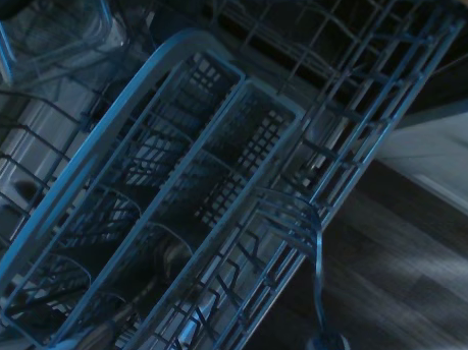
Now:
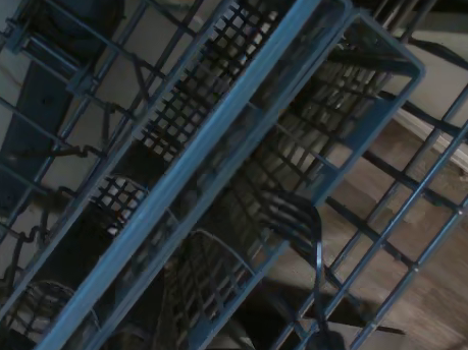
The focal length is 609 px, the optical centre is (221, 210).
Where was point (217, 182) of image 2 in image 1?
[165, 188]
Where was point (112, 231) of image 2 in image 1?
[141, 258]
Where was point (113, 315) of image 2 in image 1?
[97, 280]
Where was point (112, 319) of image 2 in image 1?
[96, 283]
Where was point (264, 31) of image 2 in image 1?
[251, 111]
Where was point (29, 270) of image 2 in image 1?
[49, 247]
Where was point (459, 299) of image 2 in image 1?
out of view
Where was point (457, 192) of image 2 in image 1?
out of view
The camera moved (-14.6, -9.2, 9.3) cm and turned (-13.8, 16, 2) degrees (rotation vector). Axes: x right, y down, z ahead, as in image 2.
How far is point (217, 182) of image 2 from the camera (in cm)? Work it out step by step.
Match in image 1: (165, 188)
Lens distortion: small
Corrected for the turn = (165, 188) rotated by (13.8, -16, -2) degrees = (-26, 34)
Shift in x = -26 - 217 = -243 px
Pixels from centre = -26 - 221 = -247 px
Depth = (focal length · move right - pixels from centre · move ahead) / shift = (609 · (-14.6) - (-247) · 9.3) / (-243) = (-8891.4 - (-2297.1)) / (-243) = -6594.3 / (-243) = 27.1 cm
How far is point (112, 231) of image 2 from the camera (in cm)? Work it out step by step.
Match in image 1: (141, 258)
Lens distortion: small
Corrected for the turn = (141, 258) rotated by (13.8, -16, -2) degrees = (-47, 114)
Shift in x = -47 - 112 = -159 px
Pixels from centre = -47 - 221 = -268 px
Depth = (focal length · move right - pixels from centre · move ahead) / shift = (609 · (-14.6) - (-268) · 9.3) / (-159) = (-8891.4 - (-2492.4)) / (-159) = -6399 / (-159) = 40.2 cm
